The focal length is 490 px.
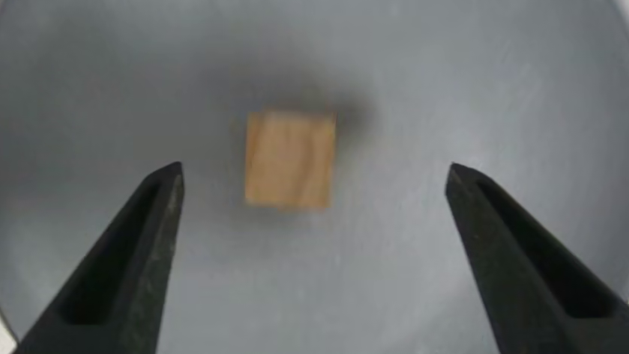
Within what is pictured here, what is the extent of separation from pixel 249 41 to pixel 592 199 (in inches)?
5.33

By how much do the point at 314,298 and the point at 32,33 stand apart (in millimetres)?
148

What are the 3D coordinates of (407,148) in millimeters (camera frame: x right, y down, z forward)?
(34, -11, 184)

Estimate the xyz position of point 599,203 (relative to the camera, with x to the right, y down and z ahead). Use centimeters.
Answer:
(10.2, 1.0, 18.3)

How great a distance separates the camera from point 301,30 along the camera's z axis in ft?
0.566

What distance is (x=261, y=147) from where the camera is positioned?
0.519 feet

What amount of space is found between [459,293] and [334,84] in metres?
0.097

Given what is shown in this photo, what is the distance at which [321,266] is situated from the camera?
196 mm

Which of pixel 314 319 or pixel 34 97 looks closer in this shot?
pixel 34 97

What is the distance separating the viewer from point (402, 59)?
6.92 inches

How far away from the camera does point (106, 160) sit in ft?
0.590

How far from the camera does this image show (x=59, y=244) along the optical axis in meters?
0.182

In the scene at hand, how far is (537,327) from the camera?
0.087 metres

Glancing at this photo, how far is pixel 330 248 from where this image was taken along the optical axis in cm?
19.4

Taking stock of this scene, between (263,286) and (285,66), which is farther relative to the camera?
(263,286)

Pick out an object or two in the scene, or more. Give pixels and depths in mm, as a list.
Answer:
- wooden cube [291,160]: 159 mm

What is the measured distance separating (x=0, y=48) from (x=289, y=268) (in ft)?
0.458
